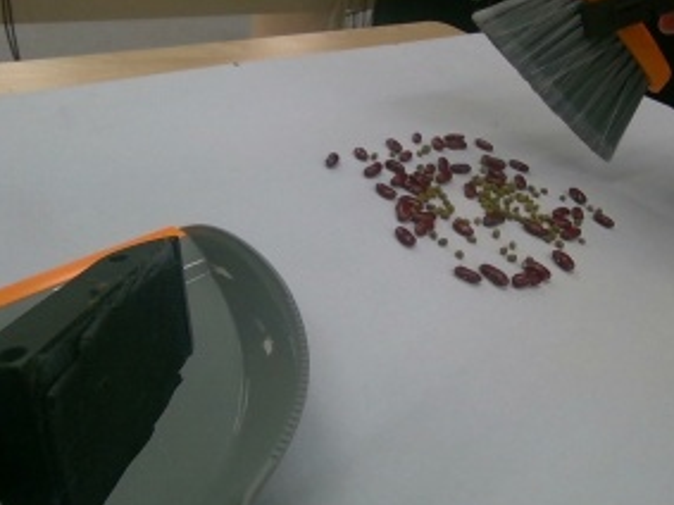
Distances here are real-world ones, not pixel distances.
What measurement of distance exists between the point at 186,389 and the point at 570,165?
331 mm

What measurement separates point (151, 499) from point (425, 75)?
44.6 centimetres

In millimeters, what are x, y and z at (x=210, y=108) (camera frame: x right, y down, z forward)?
(-90, -104, 383)

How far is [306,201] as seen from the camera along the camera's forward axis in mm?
309

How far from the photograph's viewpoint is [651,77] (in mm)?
338

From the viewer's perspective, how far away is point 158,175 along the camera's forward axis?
31.1 centimetres

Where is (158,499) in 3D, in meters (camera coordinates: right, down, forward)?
(-0.055, 0.077, 0.168)

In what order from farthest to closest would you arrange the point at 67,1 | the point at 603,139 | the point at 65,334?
the point at 67,1
the point at 603,139
the point at 65,334

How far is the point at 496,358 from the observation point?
231 millimetres

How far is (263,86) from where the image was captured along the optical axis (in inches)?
16.71

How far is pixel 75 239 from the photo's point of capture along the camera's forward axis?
0.259 metres

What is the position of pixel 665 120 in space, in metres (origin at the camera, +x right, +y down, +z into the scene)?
(0.344, -0.139, 0.506)

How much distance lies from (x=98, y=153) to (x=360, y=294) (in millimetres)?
184

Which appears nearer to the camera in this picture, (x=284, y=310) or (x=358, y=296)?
(x=284, y=310)

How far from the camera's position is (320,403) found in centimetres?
20.4

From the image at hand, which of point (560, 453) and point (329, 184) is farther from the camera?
point (329, 184)

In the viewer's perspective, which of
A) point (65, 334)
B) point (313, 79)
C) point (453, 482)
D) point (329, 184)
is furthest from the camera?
point (313, 79)

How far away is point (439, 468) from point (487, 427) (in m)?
0.029

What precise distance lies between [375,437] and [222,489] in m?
0.060

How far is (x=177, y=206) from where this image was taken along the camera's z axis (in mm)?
289

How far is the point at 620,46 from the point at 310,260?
0.858 feet

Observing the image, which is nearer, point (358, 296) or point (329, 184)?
point (358, 296)

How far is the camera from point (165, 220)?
11.00 inches
